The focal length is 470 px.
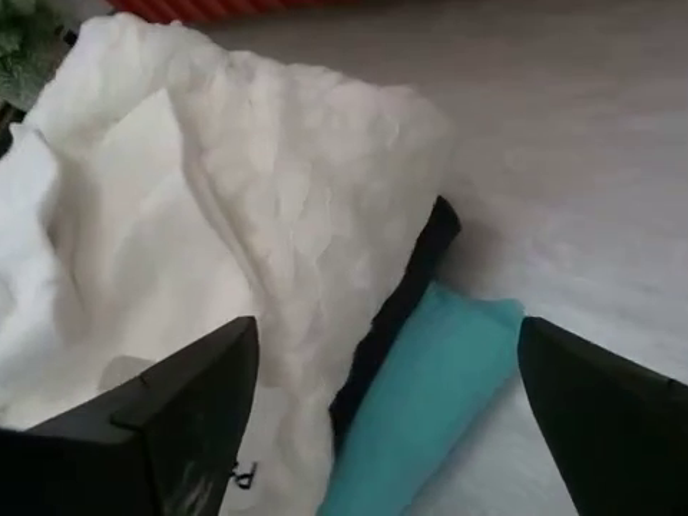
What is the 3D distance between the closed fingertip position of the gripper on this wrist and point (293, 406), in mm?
45

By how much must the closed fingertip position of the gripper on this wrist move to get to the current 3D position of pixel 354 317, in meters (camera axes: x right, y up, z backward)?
(-0.007, 0.000, -0.038)

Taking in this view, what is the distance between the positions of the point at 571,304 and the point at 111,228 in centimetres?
15.9

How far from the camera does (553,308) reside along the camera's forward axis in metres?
0.168

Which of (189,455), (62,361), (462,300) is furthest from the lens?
(462,300)

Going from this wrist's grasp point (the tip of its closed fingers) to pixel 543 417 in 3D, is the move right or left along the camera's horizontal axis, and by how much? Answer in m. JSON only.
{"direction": "right", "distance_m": 0.030}

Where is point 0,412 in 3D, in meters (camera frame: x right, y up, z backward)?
(-0.094, -0.042, -0.125)

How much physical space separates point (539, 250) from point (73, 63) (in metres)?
0.218

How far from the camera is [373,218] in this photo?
0.151 metres

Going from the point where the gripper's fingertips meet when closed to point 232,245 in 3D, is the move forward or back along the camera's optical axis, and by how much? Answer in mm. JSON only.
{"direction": "forward", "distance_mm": 31}

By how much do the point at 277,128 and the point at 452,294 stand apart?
0.310 feet

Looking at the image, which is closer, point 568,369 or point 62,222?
point 568,369

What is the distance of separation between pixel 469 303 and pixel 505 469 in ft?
0.197

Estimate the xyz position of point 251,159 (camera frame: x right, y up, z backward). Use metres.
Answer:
(-0.031, 0.033, -0.155)

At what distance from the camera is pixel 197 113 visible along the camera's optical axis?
17.4cm

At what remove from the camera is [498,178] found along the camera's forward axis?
0.205 meters

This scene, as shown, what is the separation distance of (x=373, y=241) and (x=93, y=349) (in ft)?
0.288

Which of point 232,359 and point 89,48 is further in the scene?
point 89,48

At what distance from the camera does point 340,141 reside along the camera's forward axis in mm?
157

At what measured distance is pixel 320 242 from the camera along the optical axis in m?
0.143

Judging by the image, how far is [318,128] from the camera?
0.524 feet

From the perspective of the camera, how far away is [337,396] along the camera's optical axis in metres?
0.159

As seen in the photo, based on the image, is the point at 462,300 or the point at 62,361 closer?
the point at 62,361

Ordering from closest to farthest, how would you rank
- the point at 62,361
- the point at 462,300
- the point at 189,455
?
1. the point at 189,455
2. the point at 62,361
3. the point at 462,300

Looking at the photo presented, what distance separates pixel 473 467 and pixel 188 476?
4.82 inches

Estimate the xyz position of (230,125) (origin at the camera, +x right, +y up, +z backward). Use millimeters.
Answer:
(-41, 48, -166)

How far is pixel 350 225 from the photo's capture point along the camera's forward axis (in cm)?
14.6
